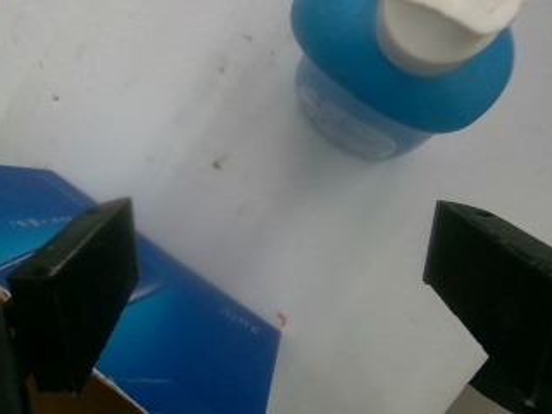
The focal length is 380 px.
[request] what is distance of point column 526, row 176 to the camera
Roughly is fine. Spell it out.
[reply] Twenty-nine centimetres
[request] Work out how far point column 314, row 290 is from the camera's viewpoint. Roughly is fine. Spell it out.
[reply] Thirty centimetres
[request] Next, the distance between point column 370, row 364 and point column 526, row 176. Roughly is fine. Spell it out.
[reply] Eighteen centimetres
[request] Depth to the blue box seen at column 164, row 337, please. Roughly is fine. Spell it out.
[reply] Twenty centimetres
[request] Does the camera see point column 278, row 118 from a shorter distance than the blue bottle seen at column 401, row 81?
[reply] No
[request] I want to know how far the blue bottle seen at column 401, row 81 is from the blue box seen at column 164, row 337. Roughly is fine. Spell it out.
[reply] Seventeen centimetres
[request] Please report the distance between the lens and point column 152, row 59. Roughly is fine. Spell it out.
[reply] Thirty centimetres
